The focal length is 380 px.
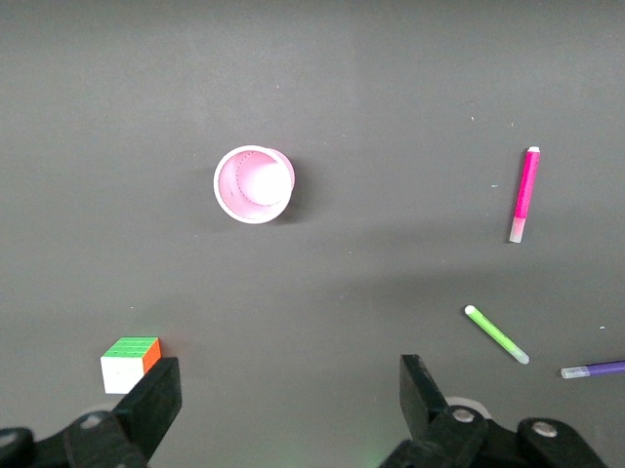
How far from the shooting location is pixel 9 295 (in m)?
0.578

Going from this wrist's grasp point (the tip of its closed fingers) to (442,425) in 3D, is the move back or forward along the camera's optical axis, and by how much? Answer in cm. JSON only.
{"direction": "back", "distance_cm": 6.3}

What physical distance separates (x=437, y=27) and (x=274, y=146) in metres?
0.259

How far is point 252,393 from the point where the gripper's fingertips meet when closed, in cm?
49.9

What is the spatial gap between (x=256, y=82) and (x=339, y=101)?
11.3cm

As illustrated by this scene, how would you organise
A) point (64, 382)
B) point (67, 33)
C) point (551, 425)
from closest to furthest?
1. point (551, 425)
2. point (67, 33)
3. point (64, 382)

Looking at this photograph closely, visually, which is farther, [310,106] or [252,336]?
[252,336]

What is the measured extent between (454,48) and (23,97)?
57.8 cm

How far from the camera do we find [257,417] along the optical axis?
62.7 centimetres

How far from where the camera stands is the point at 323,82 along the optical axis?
498 mm

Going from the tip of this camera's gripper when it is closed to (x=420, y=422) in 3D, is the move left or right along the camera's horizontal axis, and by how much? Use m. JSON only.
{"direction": "right", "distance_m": 0.044}

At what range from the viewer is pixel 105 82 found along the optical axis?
1.647 feet

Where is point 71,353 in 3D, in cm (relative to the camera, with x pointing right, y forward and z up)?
(-39.1, 60.2, -18.5)

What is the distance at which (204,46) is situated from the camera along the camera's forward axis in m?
0.489

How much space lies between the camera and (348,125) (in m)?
0.511

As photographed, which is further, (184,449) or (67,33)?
(184,449)

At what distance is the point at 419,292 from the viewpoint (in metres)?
0.568

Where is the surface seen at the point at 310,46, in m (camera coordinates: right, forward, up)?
(-0.007, 0.487, 0.249)

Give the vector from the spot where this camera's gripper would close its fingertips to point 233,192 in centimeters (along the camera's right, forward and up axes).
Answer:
(-9.7, 33.3, 12.2)

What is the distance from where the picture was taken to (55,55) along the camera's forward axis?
1.624 feet

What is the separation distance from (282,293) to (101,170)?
1.029 feet

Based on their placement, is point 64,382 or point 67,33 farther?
point 64,382

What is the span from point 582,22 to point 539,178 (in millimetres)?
198

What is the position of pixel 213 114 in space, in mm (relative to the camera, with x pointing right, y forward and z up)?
(-138, 510, 167)

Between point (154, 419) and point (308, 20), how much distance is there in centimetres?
49.2

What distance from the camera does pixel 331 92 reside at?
0.501 m

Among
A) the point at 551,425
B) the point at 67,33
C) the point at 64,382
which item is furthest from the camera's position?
the point at 64,382
